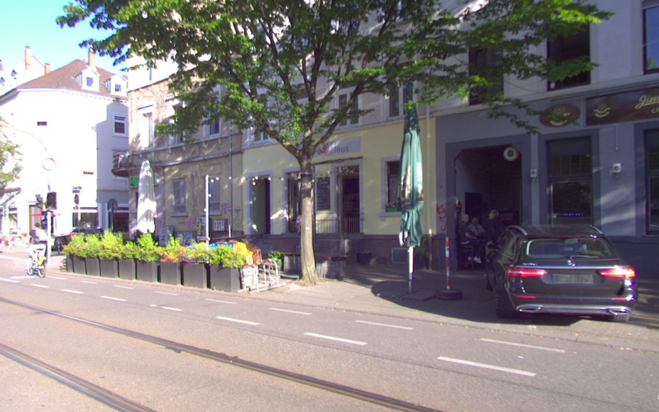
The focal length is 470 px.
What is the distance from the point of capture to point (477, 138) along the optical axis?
1436 cm

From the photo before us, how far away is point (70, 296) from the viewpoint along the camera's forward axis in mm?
9843

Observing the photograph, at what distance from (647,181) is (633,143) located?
3.14ft

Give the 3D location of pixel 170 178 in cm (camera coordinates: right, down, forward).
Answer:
(-803, -136, 2338)

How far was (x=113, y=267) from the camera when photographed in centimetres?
1425

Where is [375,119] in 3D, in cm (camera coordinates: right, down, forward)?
(153, -286, 1646)

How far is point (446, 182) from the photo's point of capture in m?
14.9

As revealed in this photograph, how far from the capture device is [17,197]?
118 feet

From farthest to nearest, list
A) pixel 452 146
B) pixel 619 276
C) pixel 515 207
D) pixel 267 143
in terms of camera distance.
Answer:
pixel 267 143, pixel 515 207, pixel 452 146, pixel 619 276

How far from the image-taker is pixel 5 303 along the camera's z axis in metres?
8.77

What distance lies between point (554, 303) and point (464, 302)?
2.36 meters

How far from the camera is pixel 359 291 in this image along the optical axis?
10.7m

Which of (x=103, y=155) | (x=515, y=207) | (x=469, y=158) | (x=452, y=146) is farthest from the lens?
(x=103, y=155)

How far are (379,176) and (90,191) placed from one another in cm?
2973

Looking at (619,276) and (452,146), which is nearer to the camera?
(619,276)

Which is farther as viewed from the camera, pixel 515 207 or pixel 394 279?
pixel 515 207

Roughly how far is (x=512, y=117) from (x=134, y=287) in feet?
33.1

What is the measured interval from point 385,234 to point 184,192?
1133cm

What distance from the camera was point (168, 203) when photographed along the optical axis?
23531mm

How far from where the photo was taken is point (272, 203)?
756 inches

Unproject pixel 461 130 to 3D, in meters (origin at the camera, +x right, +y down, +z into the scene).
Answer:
(3.91, -2.18, 14.64)

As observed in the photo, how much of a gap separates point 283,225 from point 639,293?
13579mm

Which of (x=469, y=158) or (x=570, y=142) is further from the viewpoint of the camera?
(x=469, y=158)
